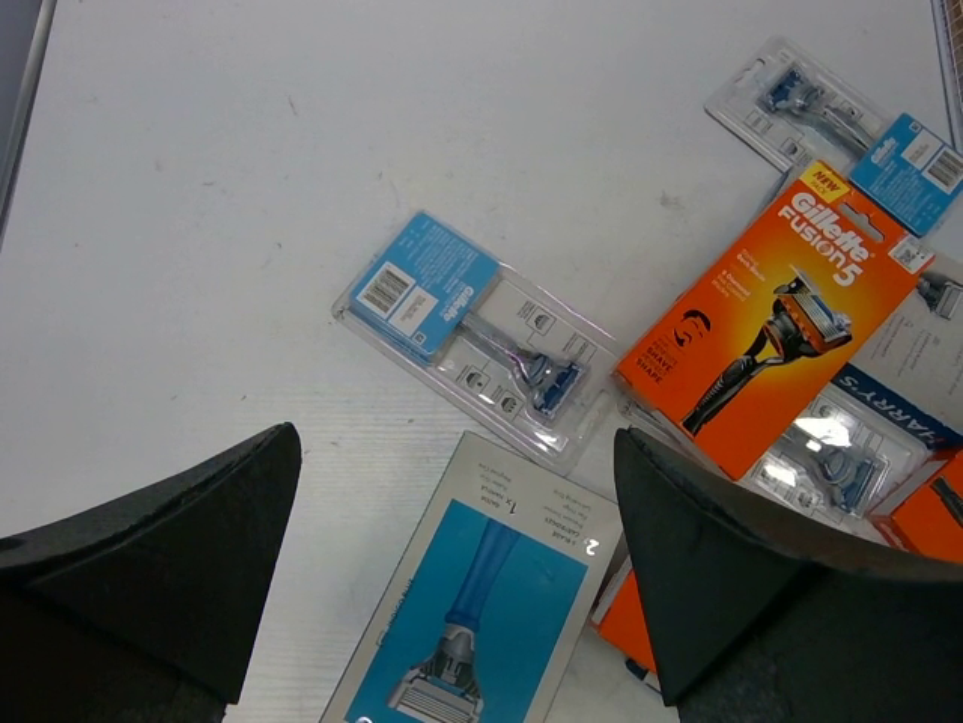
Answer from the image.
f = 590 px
Q1. Operator check: the orange cardboard box at 924,526 left or right of TCP?
A1. right

Q2. Operator check: the orange pack at 768,327 left or right of TCP?
A2. right

Q3. Estimate depth: the orange cardboard box at 924,526. (Unit: cm) Number only.
A3. 36.8

